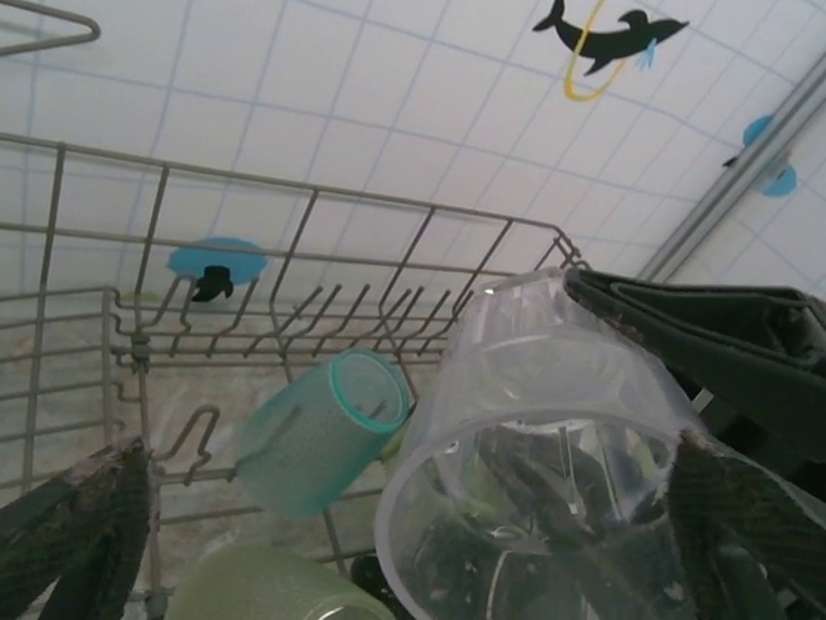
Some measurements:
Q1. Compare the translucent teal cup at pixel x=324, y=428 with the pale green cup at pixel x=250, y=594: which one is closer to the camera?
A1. the pale green cup

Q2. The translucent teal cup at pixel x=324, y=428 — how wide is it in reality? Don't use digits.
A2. seven centimetres

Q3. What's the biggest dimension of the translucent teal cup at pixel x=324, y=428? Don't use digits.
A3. twelve centimetres

